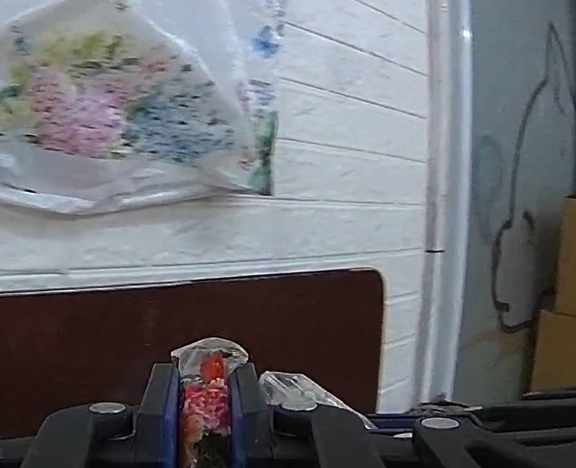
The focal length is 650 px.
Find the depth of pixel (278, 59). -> ~61.9 centimetres
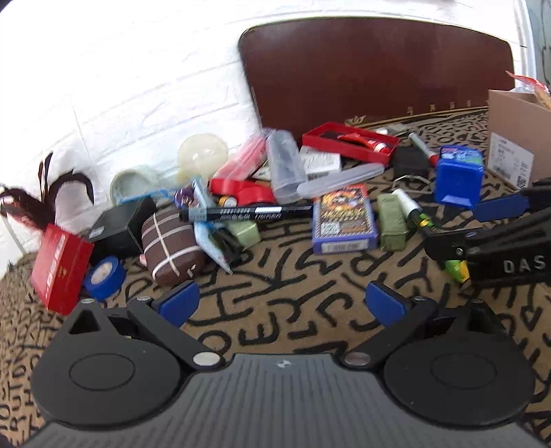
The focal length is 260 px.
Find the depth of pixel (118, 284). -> ~23.1 centimetres
